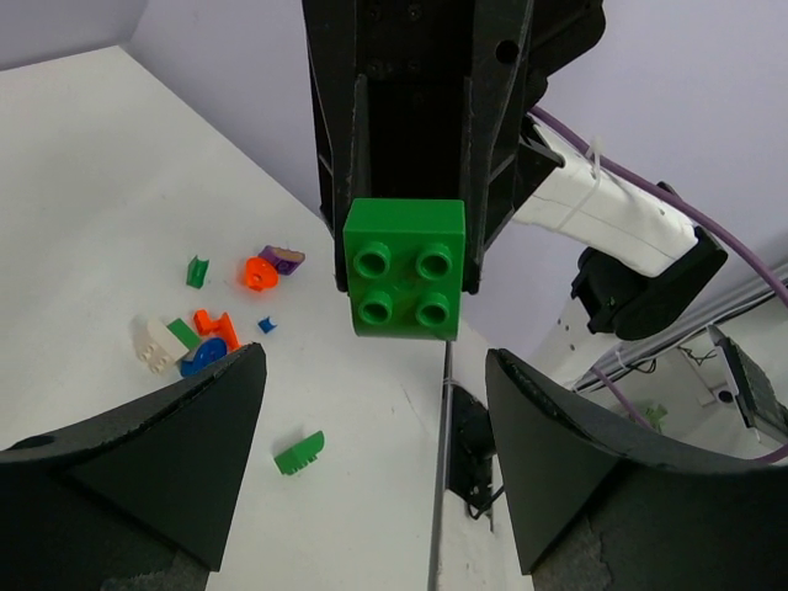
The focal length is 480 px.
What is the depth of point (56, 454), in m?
0.065
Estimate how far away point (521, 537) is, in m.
0.111
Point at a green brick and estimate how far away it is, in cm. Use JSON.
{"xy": [403, 243], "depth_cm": 12.4}
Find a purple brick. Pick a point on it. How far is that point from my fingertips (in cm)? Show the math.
Where the fingertips would meet: at (373, 356), depth ≈ 14.9 cm
Purple brick: at (286, 259), depth ≈ 63.5 cm
Forward = object depth − fingertip depth = 63.5 − 14.9 = 48.6 cm
Right of the fingertips ≈ -13.4 cm
Down from the fingertips ≈ -6.9 cm
Straight-line distance = √(forward² + right² + down²) = √(48.6² + (-13.4)² + (-6.9)²) = 50.9 cm
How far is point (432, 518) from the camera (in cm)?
60.0
